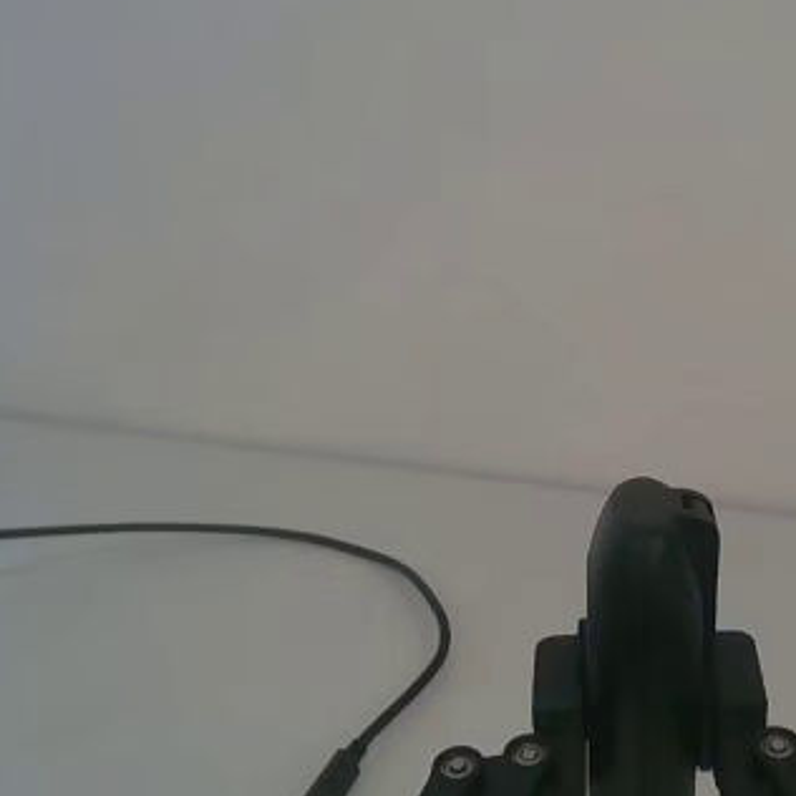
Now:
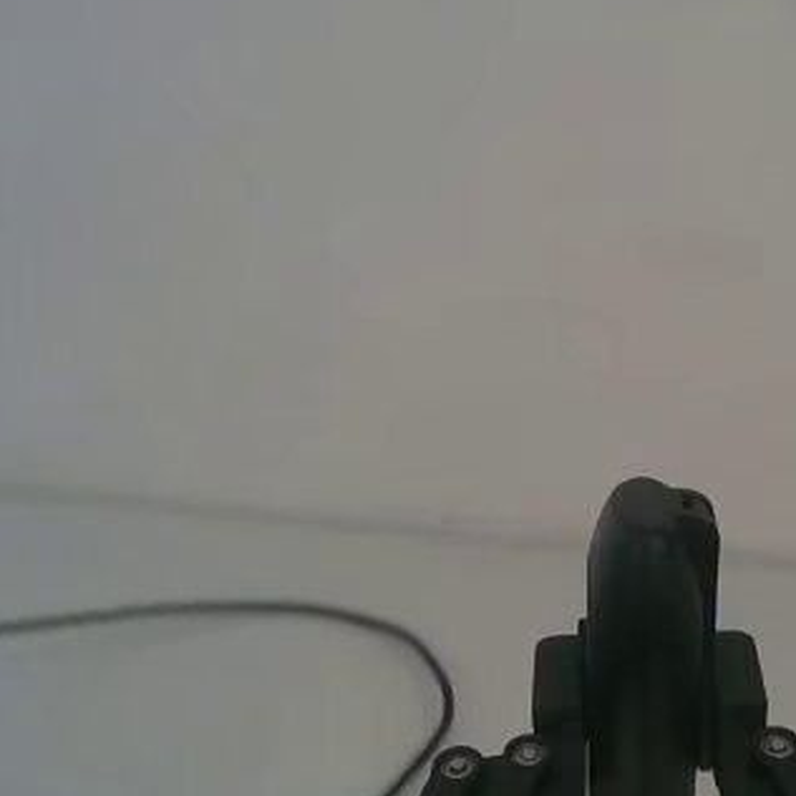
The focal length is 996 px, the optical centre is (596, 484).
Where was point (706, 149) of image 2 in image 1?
[734, 87]
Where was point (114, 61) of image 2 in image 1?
out of view
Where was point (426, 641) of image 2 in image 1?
[423, 573]
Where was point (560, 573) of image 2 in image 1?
[560, 513]
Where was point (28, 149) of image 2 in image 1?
[37, 53]
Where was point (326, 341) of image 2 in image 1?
[334, 267]
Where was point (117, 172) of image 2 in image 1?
[127, 82]
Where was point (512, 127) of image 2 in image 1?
[537, 53]
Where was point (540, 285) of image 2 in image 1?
[556, 220]
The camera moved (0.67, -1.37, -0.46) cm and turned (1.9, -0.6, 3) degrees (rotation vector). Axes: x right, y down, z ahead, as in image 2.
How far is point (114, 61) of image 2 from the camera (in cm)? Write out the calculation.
Match in image 1: out of view, so can't triangulate
Estimated depth ≈ 51.2 cm
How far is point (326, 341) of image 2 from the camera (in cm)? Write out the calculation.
Match in image 1: (334, 267)
Lens distortion: small
With the camera's turn undone = (334, 267) rotated by (-1.9, 0.6, -3) degrees = (337, 315)
Parallax in y = 315 − 341 = -26 px
Pixels from centre = 315 − 484 = -169 px
Depth = (focal length × move down − pixels from centre × move ahead) ÷ parallax = (996 × (-1.37) − (-169) × (-0.46)) ÷ (-26) = (-1364.52 − 77.74) ÷ (-26) = -1442.26 ÷ (-26) = 55.5 cm
